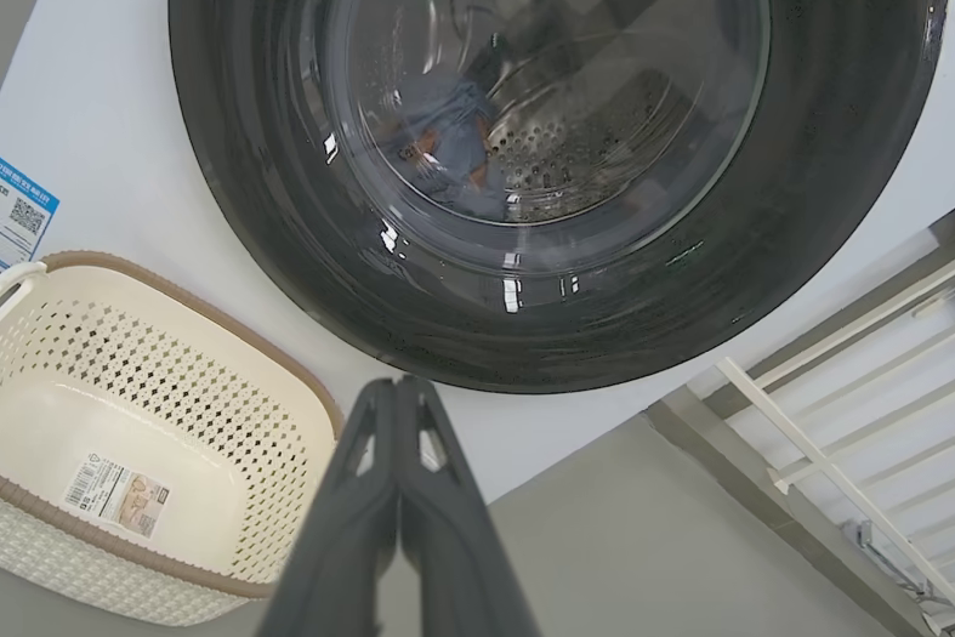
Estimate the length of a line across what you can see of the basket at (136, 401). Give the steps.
True span: about 23.3 cm
Edge pixels: (51, 589), (186, 293)
Apparent span = sqrt((186 - 51)^2 + (589 - 293)^2) = 325 px
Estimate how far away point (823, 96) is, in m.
0.345
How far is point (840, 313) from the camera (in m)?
1.387
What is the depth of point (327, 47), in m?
0.402
